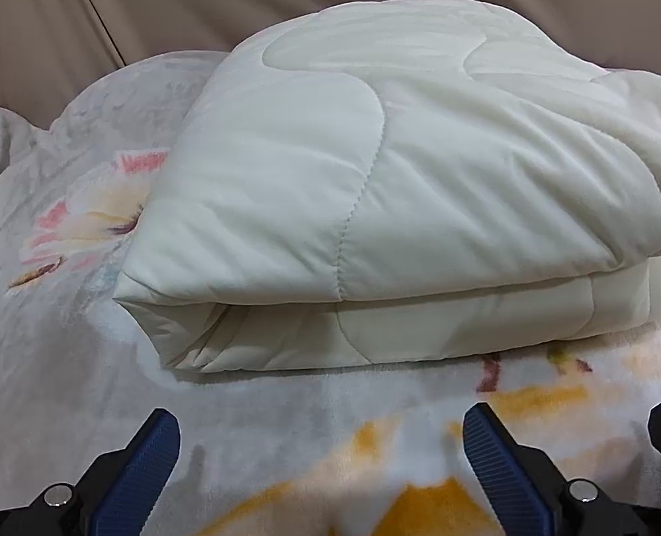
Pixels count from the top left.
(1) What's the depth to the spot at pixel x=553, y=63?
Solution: I'd estimate 13.6 cm.
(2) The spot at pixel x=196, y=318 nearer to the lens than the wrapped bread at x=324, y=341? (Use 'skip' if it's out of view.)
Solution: skip
